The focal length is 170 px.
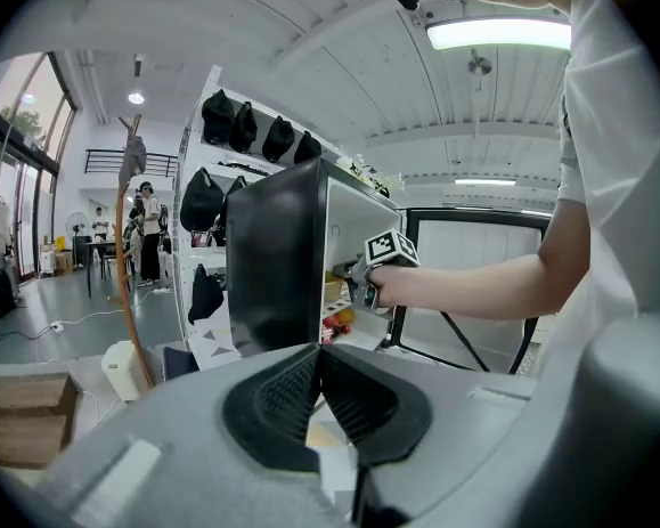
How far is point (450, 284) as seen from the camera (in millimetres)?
241

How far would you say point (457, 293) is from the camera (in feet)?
0.771

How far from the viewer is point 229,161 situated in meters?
0.718

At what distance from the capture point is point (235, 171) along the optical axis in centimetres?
68.6

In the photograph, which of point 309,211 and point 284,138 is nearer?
point 309,211

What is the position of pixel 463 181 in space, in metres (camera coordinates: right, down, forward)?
(3.011, -1.806, 3.121)

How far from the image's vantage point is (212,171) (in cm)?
60.8

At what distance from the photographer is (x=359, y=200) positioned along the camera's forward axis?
336mm

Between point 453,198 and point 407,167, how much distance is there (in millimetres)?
1390

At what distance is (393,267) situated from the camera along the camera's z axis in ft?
0.997

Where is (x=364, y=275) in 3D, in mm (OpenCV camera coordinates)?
(64, 21, 319)

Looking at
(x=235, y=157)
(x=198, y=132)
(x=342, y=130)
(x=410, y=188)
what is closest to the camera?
(x=198, y=132)

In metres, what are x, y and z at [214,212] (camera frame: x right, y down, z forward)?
(-0.455, -0.203, 0.584)

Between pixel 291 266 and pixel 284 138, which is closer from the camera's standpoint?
pixel 291 266

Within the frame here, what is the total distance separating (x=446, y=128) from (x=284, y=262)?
3121 millimetres

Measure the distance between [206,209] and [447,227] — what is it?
823mm

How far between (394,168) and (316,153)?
3.280 metres

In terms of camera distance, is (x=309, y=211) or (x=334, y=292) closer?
(x=309, y=211)

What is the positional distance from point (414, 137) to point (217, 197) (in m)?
2.953

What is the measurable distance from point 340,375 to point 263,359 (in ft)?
0.140

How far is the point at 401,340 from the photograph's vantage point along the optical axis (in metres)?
0.519

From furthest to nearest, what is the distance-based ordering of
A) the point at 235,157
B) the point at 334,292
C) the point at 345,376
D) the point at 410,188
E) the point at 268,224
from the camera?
the point at 410,188 > the point at 235,157 > the point at 334,292 > the point at 268,224 > the point at 345,376

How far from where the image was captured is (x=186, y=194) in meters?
0.510
